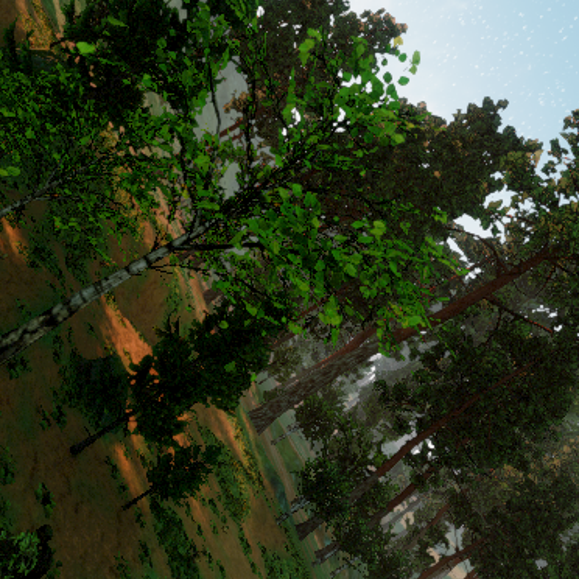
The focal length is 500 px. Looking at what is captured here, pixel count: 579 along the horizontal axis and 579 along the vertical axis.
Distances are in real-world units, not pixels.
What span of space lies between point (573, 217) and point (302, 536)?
100ft

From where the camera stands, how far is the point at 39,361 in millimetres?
16745

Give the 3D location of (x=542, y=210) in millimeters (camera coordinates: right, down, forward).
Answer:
(21607, -7011, 42989)

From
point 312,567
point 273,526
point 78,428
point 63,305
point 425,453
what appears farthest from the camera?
point 425,453

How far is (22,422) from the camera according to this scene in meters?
14.7

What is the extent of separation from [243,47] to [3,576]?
40.7 meters

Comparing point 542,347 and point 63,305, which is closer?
point 63,305

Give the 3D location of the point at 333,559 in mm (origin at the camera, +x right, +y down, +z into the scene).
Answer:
(4605, 28426, 59419)

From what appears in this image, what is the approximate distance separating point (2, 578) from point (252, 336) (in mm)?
17807

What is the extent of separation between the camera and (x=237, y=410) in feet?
131

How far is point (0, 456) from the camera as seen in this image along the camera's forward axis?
13006 millimetres

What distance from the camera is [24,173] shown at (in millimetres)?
22853

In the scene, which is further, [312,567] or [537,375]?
[537,375]

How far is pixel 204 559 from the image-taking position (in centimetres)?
2146

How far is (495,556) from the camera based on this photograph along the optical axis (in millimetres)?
50668

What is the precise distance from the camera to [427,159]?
1973 inches

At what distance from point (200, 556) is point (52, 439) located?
8.92 metres

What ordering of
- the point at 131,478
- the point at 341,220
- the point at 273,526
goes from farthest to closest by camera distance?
the point at 341,220 → the point at 273,526 → the point at 131,478

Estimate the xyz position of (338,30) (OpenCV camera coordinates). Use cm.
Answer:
(484, -2563, 4591)

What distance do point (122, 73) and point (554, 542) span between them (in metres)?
52.3

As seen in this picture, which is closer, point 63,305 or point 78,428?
point 63,305

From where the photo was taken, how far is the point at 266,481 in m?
38.9

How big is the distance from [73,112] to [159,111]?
58.1 metres
